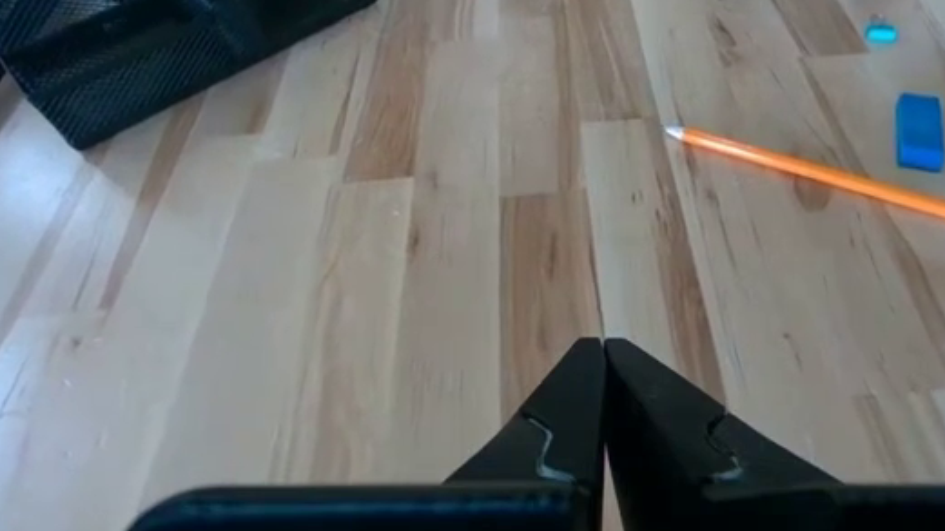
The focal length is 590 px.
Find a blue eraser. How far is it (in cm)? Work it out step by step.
Pixel: (920, 107)
Endpoints: (896, 133), (942, 133)
Size in the image = 942 - 896 = 46 px
Physical size ≈ 2.2 cm
Depth = focal length · physical size / size in the image = 590 · 2.2 / 46 = 28.2 cm
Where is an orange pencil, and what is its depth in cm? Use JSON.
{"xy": [875, 189], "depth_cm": 28.4}
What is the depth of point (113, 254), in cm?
28.9
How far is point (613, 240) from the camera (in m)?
0.280
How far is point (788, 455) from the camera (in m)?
0.064
